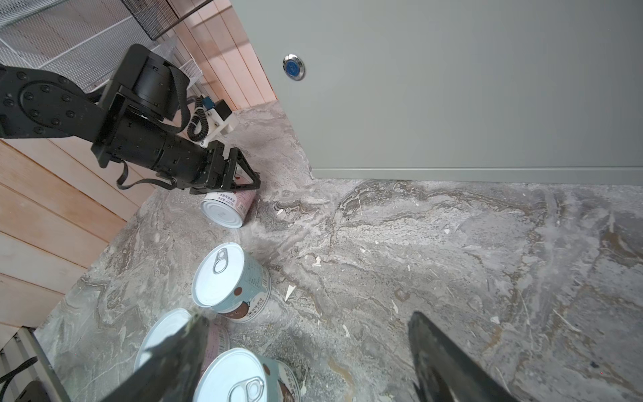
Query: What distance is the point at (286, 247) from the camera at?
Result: Seen from the camera, the point at (286, 247) lies at a depth of 13 inches.
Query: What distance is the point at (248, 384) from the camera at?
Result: Seen from the camera, the point at (248, 384) lies at a depth of 7 inches.
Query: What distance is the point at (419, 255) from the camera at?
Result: Seen from the camera, the point at (419, 255) lies at a depth of 10 inches.
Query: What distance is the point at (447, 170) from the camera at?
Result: Seen from the camera, the point at (447, 170) lies at a depth of 11 inches.
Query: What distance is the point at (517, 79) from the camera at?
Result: Seen from the camera, the point at (517, 79) lies at a depth of 7 inches.
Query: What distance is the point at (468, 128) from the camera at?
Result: Seen from the camera, the point at (468, 128) lies at a depth of 9 inches.
